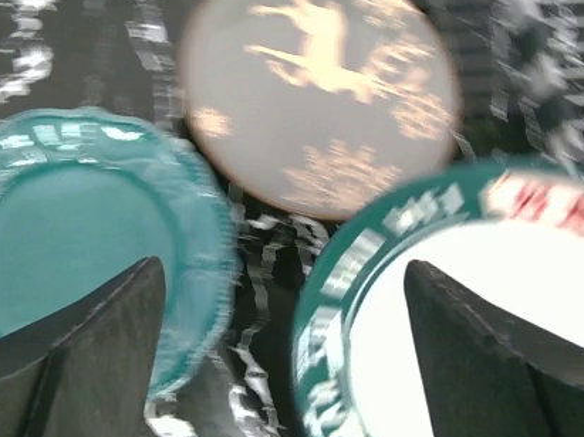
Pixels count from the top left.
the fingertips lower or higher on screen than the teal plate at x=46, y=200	lower
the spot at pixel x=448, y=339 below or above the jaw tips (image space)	below
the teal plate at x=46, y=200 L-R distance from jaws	left by 16.5 centimeters
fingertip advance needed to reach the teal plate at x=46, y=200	15.5 centimeters
